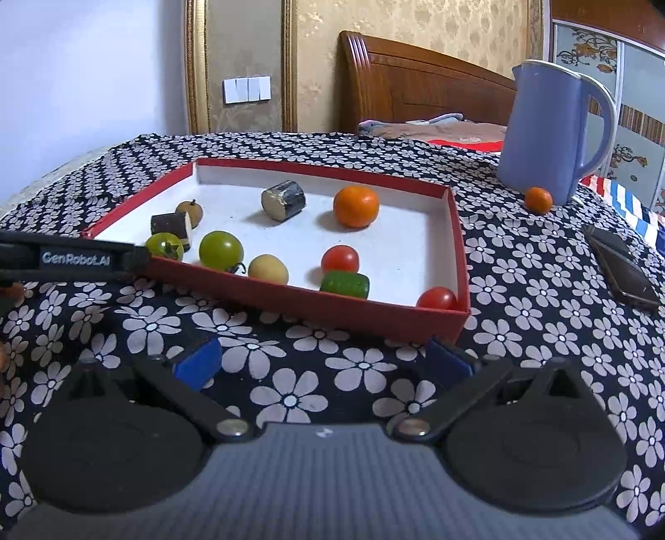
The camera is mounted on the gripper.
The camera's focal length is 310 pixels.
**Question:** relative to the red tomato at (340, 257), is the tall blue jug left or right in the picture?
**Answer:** right

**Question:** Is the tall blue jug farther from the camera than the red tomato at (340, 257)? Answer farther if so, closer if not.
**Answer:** farther

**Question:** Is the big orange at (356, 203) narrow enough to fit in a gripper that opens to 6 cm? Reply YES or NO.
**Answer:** YES

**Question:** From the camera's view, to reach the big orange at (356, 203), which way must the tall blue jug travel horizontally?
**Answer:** left

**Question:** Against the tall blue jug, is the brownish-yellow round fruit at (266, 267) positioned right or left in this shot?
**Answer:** left

